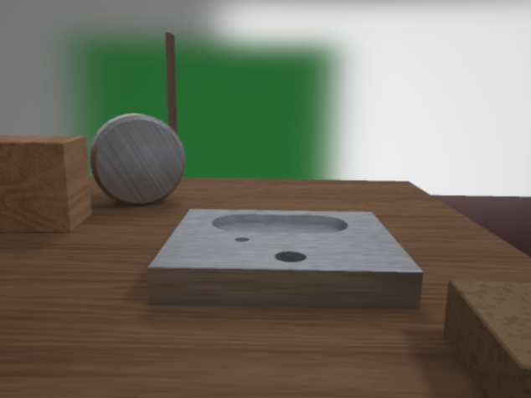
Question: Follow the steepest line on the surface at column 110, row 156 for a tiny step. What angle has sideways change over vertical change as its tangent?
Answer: approximately 0°

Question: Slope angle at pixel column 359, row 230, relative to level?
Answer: approximately 0°

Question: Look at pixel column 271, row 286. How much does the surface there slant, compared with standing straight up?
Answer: approximately 0°

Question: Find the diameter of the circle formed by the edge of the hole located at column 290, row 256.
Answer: approximately 1.7 centimeters

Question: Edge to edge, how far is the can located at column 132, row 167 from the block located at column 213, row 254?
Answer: approximately 10.2 centimeters

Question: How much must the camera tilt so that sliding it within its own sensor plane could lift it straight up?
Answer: approximately 12°

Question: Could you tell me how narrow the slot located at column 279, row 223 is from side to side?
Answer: approximately 4.5 centimeters

